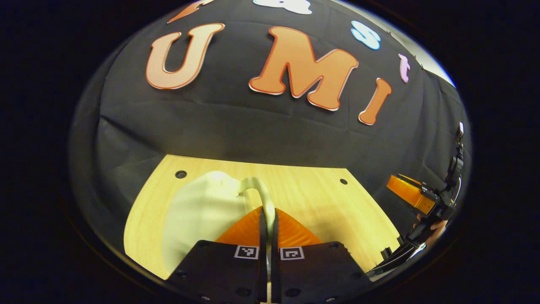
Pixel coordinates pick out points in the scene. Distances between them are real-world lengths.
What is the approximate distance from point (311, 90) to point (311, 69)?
9.1cm

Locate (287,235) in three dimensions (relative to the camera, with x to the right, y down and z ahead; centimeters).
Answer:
(1.5, 7.3, 8.7)

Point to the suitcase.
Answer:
(198, 219)

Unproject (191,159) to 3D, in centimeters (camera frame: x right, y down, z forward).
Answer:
(-40.4, 3.3, 60.9)

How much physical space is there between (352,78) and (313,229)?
2.178 ft

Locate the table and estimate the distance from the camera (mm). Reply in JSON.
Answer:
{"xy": [320, 202], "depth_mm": 529}

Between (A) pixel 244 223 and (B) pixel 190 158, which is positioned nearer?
(A) pixel 244 223

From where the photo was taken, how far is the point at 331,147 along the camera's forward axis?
0.606 metres

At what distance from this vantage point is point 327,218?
46.0cm

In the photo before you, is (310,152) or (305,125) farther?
(310,152)

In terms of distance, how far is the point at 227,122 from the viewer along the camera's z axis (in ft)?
1.486

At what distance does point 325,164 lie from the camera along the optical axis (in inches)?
27.21

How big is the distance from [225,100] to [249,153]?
274 mm

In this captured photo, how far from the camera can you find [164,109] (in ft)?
1.164

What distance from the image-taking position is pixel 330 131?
536 mm

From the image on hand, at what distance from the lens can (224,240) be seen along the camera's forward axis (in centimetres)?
7.5

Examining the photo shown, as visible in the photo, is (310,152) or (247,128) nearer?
(247,128)

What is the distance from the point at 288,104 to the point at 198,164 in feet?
1.700

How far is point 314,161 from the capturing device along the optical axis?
2.184 feet
